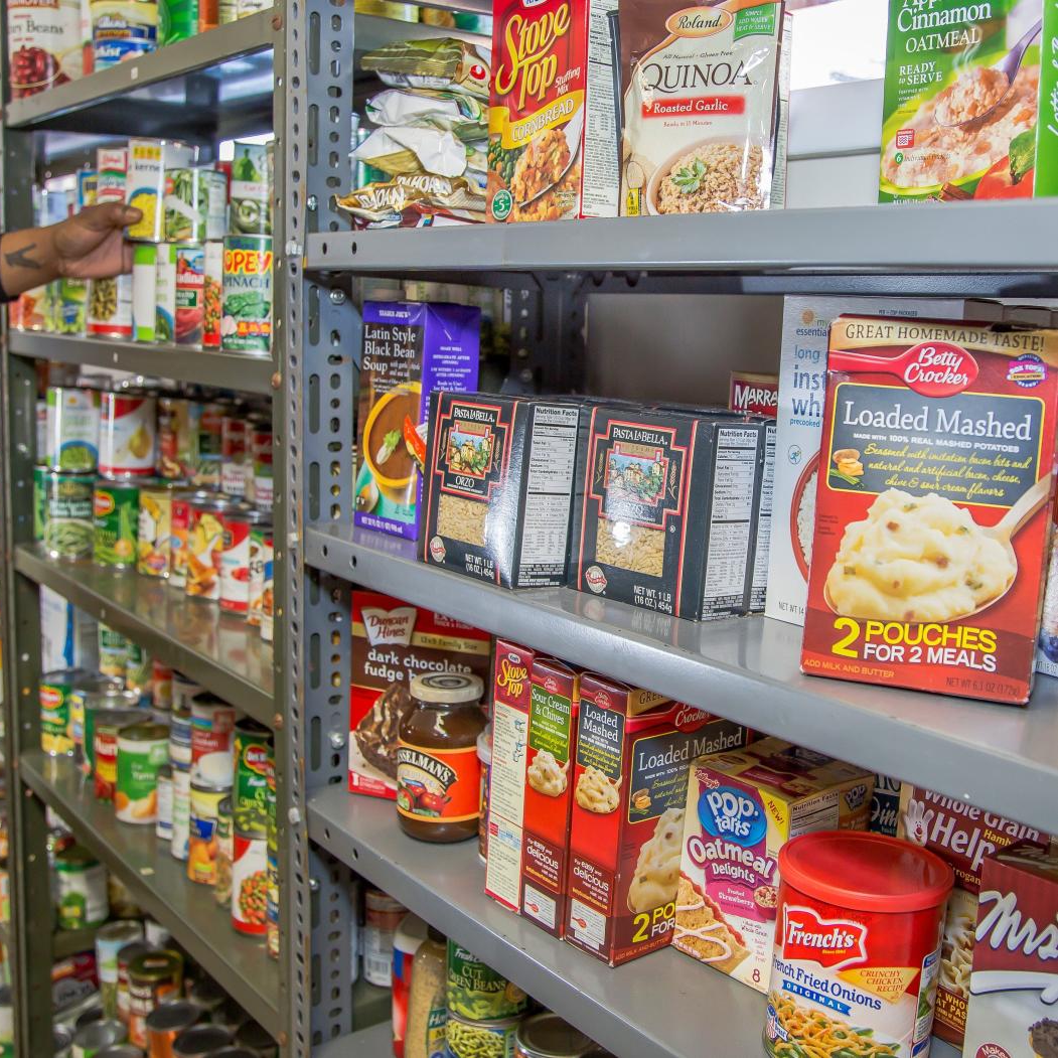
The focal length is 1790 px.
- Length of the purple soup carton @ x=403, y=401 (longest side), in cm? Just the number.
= 17.8
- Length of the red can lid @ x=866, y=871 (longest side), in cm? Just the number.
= 10.4
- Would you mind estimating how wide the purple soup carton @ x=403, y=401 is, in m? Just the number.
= 0.086
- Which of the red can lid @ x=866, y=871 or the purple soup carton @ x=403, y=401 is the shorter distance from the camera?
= red can lid
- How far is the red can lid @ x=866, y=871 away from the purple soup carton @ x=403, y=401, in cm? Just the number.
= 51.4
